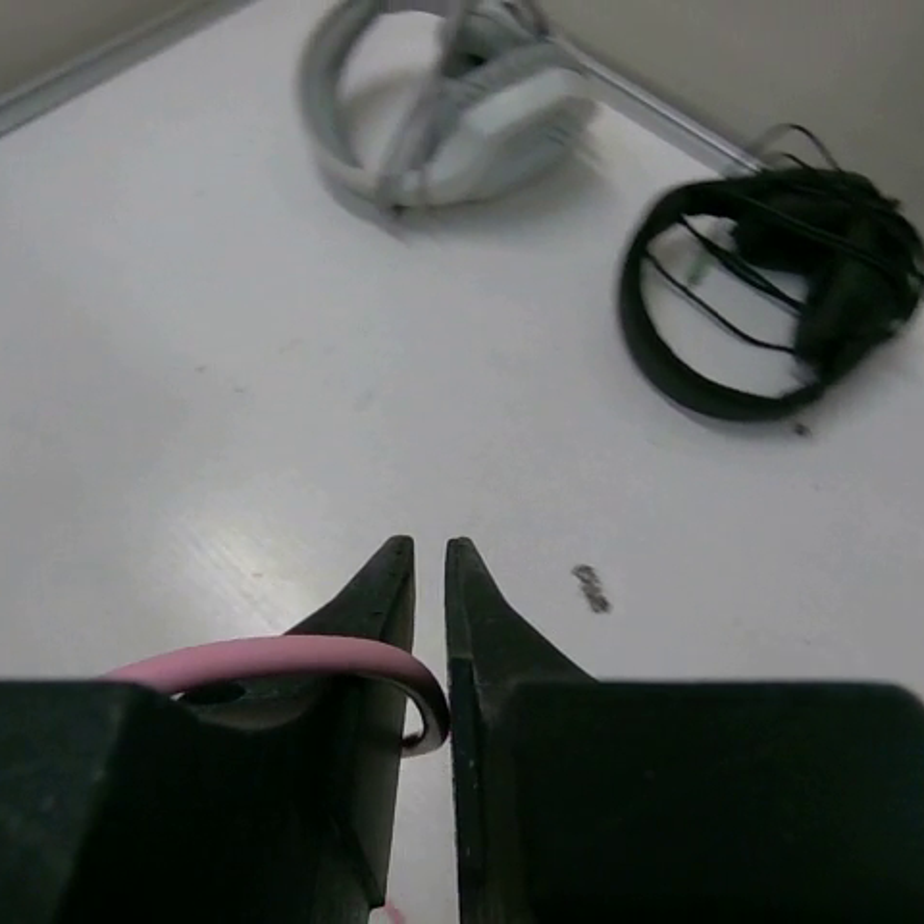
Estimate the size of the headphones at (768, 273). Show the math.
Real span ≈ 17.5 cm
Opposite edges: (647, 375), (872, 187)
Span in the image = sqrt((872 - 647)^2 + (375 - 187)^2) = 293 px
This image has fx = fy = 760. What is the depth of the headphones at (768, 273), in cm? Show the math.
Depth = focal length * real span / span in the image = 760 * 17.5 / 293 = 45.4 cm
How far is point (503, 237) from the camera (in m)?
0.522
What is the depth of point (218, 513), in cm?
42.5
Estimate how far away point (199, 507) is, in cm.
42.6
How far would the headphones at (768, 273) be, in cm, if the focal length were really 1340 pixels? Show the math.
Depth = focal length * real span / span in the image = 1340 * 17.5 / 293 = 80.0 cm
